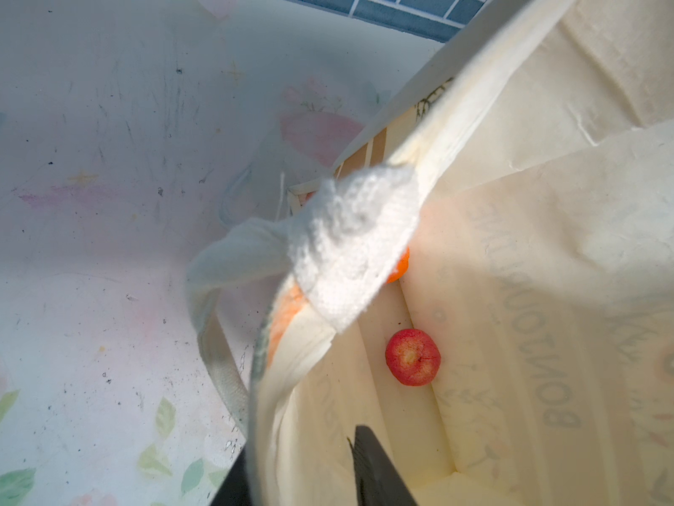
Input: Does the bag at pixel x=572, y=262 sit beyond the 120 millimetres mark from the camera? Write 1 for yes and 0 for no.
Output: 1
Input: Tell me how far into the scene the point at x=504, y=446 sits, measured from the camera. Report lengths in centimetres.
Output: It's roughly 25.9 centimetres from the lens.
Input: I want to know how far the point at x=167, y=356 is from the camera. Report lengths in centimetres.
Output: 24.6 centimetres, roughly.
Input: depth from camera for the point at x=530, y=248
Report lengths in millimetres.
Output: 230 millimetres from the camera.
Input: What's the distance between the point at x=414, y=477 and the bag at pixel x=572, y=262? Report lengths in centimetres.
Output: It comes to 23.3 centimetres.
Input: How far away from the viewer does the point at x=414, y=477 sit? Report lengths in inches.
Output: Approximately 11.4 inches.
